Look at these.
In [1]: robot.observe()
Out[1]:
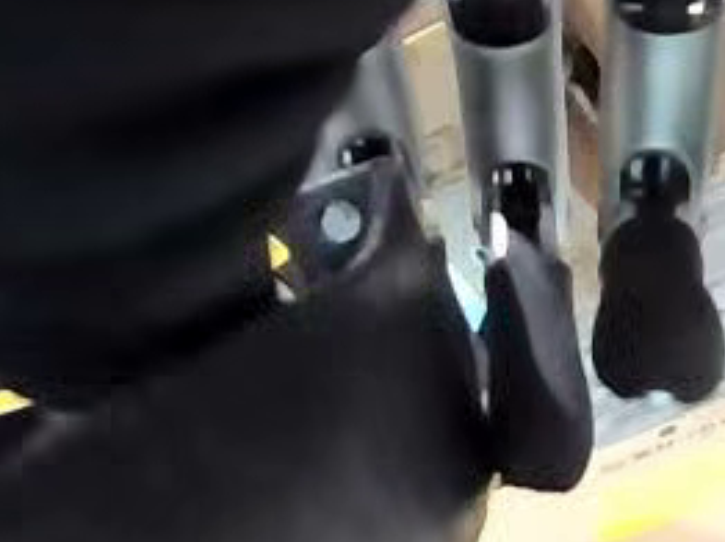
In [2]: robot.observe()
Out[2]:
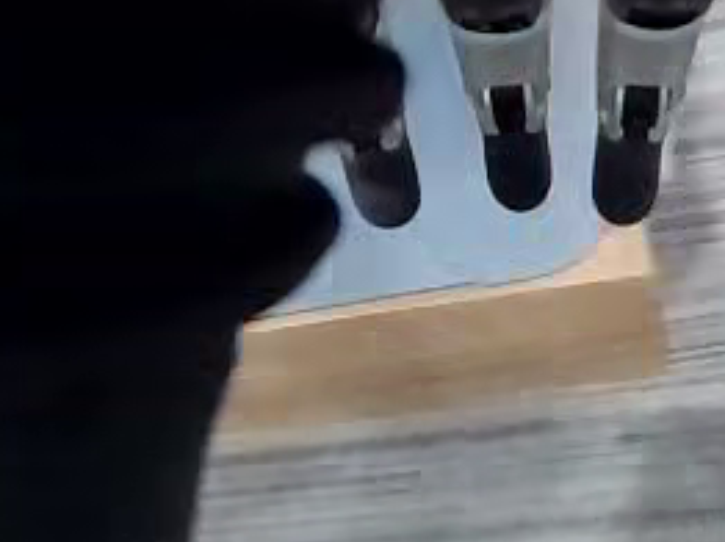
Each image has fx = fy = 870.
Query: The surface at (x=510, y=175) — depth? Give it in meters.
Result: 0.179 metres
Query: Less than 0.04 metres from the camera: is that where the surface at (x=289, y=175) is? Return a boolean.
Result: false
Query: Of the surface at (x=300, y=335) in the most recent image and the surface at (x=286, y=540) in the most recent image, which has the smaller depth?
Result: the surface at (x=300, y=335) in the most recent image
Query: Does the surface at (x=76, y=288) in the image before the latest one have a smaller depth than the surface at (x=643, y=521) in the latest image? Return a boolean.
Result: true
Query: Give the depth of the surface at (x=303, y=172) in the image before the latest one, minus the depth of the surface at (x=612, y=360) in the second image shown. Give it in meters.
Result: -0.493 metres
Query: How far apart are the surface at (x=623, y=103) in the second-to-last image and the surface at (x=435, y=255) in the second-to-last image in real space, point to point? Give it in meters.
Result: 0.033 metres
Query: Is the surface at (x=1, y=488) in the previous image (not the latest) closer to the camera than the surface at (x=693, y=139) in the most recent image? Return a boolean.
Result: true
